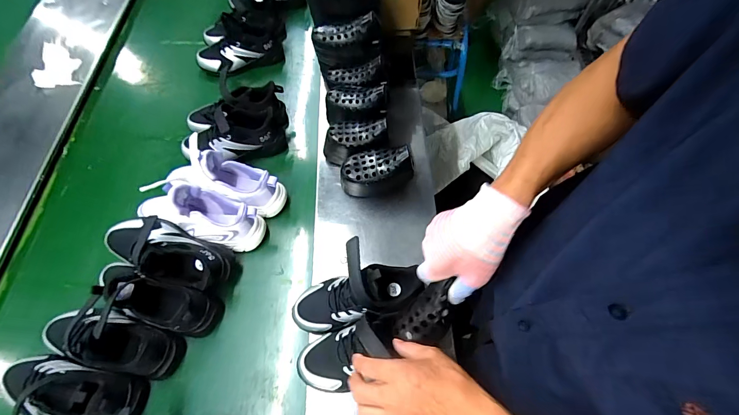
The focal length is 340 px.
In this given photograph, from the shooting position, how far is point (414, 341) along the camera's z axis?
1.404 ft

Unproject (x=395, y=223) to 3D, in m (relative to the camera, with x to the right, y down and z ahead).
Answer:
(0.050, 0.030, 0.655)

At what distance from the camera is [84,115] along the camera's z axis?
0.797m

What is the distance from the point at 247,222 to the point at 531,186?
0.464 metres

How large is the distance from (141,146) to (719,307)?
0.940 meters

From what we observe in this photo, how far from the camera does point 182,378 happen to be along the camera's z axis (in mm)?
545

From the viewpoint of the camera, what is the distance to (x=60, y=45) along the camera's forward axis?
835 millimetres

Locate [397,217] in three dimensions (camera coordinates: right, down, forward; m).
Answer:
(0.054, 0.019, 0.663)

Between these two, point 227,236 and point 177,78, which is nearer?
point 227,236

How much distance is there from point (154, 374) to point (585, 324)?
596 millimetres

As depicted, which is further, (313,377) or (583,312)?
(313,377)

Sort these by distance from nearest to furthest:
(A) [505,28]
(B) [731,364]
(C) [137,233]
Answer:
(B) [731,364], (C) [137,233], (A) [505,28]

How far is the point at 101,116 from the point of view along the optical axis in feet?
2.656

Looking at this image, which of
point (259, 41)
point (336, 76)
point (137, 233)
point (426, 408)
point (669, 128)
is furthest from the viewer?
point (259, 41)

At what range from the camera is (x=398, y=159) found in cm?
58.0

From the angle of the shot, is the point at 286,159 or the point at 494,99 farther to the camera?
the point at 494,99

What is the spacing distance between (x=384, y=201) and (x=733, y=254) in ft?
1.716

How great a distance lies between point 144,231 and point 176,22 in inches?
29.60

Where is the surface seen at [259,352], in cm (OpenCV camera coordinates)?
(-18.4, 24.4, 56.8)

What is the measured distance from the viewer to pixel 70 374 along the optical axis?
488mm

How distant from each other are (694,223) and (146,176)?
34.61 inches

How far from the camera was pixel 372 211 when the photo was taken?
2.170 ft

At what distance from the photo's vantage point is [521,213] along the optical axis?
35.1 cm
